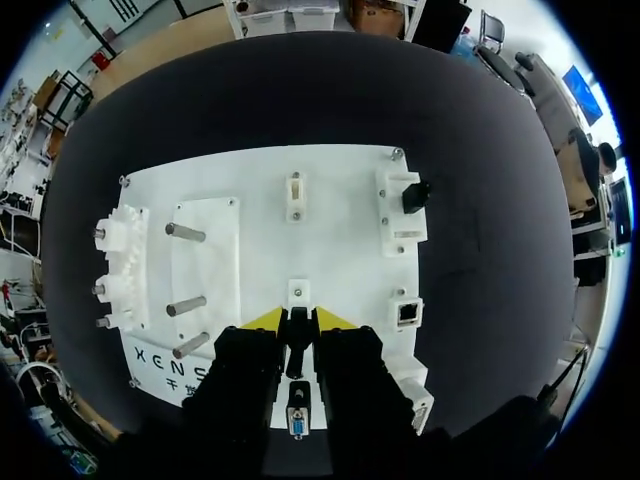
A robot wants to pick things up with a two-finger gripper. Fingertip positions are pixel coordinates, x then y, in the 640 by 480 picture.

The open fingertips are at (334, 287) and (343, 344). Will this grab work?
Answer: No

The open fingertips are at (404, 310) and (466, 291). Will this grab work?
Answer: No

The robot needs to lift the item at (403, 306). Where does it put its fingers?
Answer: [[374, 318], [425, 303]]

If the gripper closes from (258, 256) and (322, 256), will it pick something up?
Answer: No

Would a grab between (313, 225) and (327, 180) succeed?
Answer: No

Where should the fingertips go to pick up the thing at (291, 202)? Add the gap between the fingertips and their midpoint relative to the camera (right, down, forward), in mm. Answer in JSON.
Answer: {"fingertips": [[273, 195], [321, 199]], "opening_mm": 36, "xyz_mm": [-8, -27, 155]}

